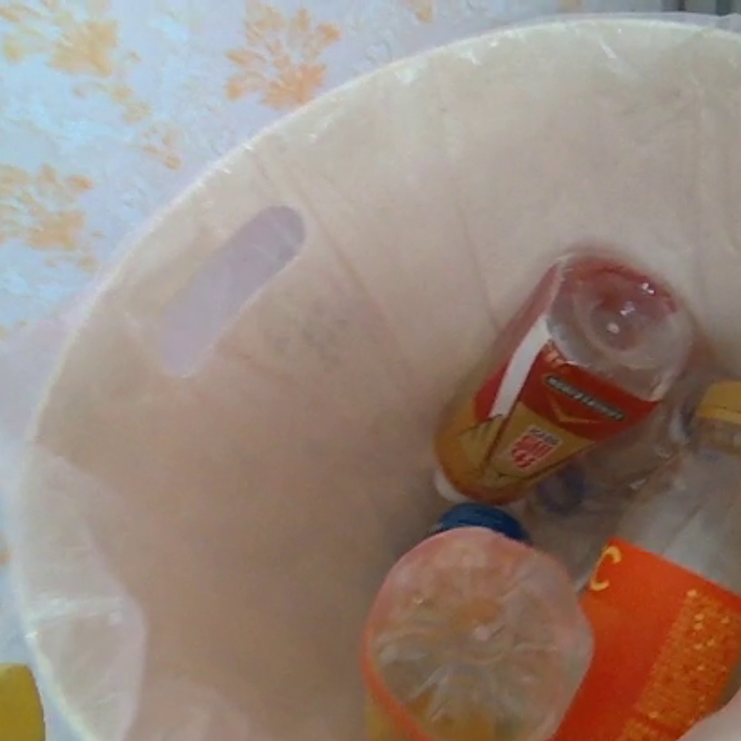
I need to center on the bin at (167, 474). Shift left or right?
Answer:
left
How far is the bin at (167, 474) in front of your fingers, counting only the gripper's forward direction, in cm? Round it.
Answer:
18
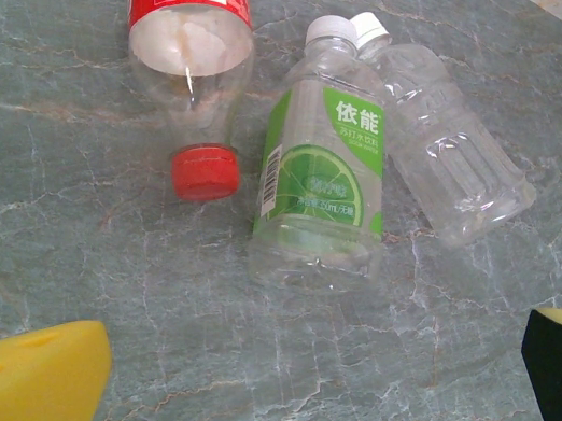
I need to center on the red-labelled bottle at (185, 25). Shift left or right?
Answer:
left
How far is the red-labelled bottle at (185, 25) in front of your fingers, counting only the gripper's forward direction, in cm? Round it.
Answer:
13
